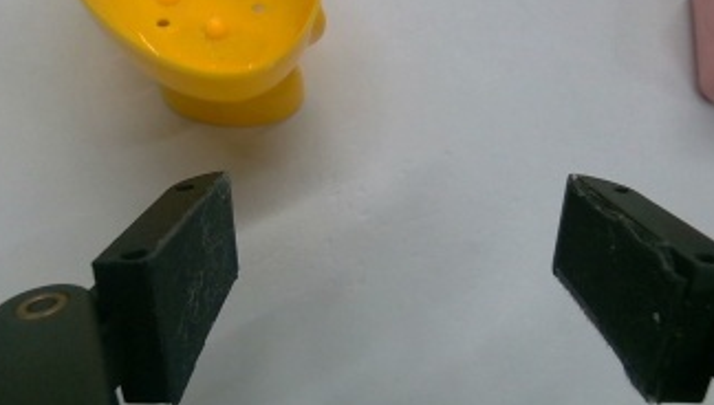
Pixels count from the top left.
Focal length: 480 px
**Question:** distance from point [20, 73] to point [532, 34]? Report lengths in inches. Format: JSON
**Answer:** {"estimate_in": 8.1}

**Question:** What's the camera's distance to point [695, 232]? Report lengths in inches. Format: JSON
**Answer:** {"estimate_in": 3.1}

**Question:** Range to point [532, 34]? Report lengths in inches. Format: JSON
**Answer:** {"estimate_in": 8.6}

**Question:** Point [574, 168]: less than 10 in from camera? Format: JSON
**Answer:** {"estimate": true}

